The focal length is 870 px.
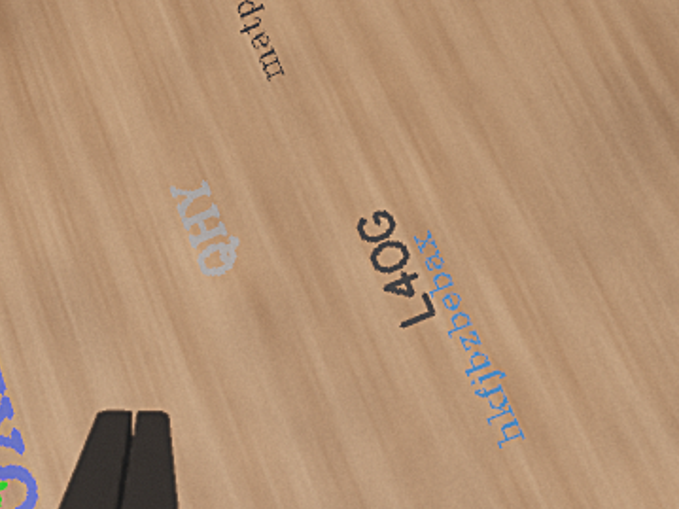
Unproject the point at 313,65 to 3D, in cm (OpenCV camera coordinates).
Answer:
(-0.7, -5.1, 23.2)

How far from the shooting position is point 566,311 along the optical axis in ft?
0.722

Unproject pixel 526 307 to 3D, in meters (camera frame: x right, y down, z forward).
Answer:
(0.045, 0.013, 0.221)

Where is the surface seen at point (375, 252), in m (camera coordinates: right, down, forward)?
(0.009, -0.001, 0.224)

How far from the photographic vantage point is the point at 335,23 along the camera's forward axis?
0.767ft

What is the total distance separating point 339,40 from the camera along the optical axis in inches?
9.17

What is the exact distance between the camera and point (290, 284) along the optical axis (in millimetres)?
224

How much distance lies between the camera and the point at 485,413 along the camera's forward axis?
21.8cm

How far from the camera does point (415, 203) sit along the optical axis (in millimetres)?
226

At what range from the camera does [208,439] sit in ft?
0.722

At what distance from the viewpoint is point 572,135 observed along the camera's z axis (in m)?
0.226

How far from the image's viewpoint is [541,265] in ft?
0.728
